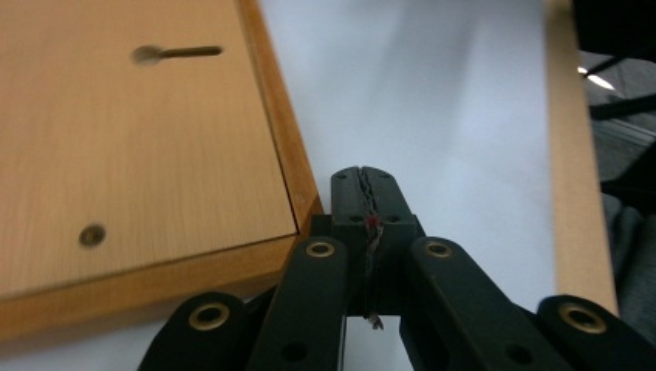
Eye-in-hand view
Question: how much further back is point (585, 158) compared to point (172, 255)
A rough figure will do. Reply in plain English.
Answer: The difference in camera distance, point (585, 158) minus point (172, 255), is 64 millimeters.

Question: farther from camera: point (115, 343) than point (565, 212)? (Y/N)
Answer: N

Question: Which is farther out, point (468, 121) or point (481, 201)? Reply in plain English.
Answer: Of the pair point (468, 121) and point (481, 201), the one farther out is point (468, 121).

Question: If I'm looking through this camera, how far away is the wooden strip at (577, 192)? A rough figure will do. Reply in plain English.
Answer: The camera depth at the wooden strip at (577, 192) is 140 millimeters.

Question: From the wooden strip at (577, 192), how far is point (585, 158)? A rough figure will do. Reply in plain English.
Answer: Measured in 3D, the distance from the wooden strip at (577, 192) to point (585, 158) is 22 millimeters.

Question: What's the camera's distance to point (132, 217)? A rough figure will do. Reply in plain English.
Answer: The distance from the camera to point (132, 217) is 91 millimeters.

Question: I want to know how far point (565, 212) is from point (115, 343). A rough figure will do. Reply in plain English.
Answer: The actual distance between point (565, 212) and point (115, 343) is close to 159 millimeters.

